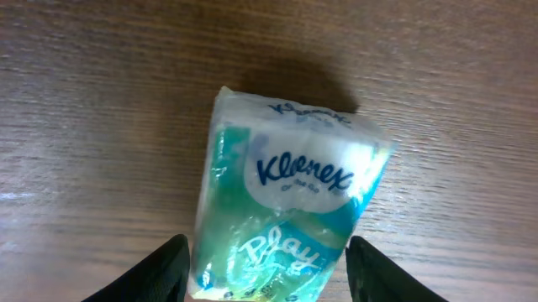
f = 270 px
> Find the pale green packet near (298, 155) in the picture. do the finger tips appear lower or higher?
Lower.
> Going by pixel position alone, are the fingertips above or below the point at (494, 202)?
Below.
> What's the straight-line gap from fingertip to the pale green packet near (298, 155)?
4.1 cm.
